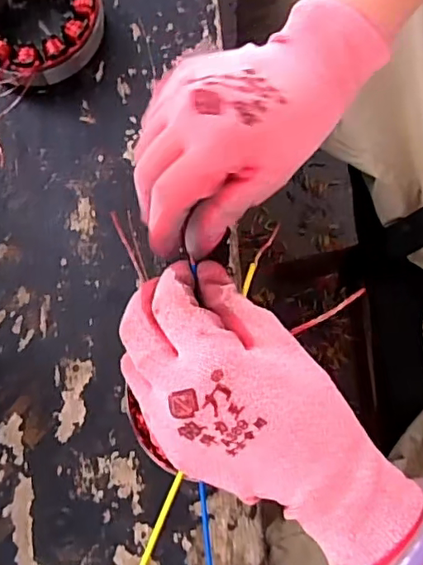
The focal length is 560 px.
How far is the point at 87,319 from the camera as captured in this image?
333 millimetres

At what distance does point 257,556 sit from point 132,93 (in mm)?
285

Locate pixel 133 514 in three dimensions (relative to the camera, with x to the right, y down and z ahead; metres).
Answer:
(-0.044, 0.128, 0.314)

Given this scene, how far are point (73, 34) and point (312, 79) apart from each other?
15.9cm

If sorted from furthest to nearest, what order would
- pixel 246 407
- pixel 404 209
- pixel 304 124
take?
pixel 404 209 → pixel 304 124 → pixel 246 407

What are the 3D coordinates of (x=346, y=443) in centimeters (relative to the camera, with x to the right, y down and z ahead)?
(5.8, 6.9, 25.1)

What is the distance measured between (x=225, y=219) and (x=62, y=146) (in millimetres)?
134

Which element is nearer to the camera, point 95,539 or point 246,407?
point 246,407

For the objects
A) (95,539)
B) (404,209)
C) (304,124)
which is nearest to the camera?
(304,124)

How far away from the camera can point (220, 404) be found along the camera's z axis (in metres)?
0.238

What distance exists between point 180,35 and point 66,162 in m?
0.114

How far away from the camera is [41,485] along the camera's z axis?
31.8cm

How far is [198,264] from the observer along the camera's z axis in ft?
0.962

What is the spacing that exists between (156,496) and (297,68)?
0.239m

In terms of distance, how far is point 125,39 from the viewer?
1.202 ft

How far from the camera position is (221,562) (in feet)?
1.016

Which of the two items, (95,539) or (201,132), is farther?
(95,539)

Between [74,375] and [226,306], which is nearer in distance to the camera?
[226,306]

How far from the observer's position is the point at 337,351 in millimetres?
890

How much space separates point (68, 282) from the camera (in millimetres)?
338

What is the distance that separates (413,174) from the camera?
19.14 inches

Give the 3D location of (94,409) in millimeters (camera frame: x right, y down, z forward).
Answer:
(-68, 74, 325)

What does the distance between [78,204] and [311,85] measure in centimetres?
15.9
